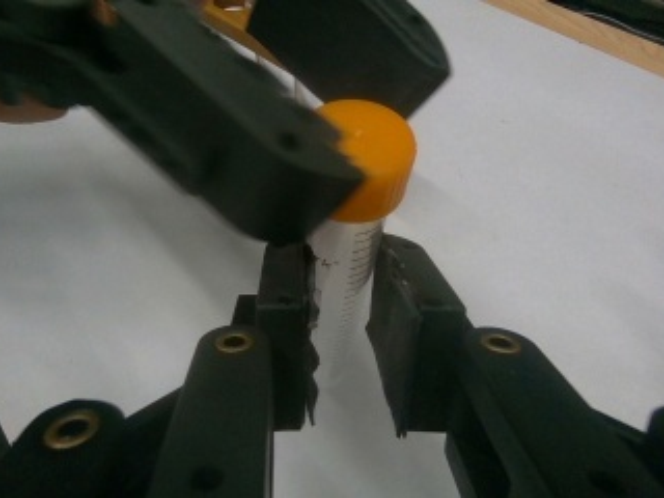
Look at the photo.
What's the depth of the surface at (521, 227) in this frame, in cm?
27.7
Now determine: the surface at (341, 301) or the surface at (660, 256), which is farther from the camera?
surface at (660, 256)
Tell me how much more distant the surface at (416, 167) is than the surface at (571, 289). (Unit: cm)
5.0
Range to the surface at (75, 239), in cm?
24.7
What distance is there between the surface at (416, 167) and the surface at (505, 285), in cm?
9.8
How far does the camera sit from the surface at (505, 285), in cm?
25.1
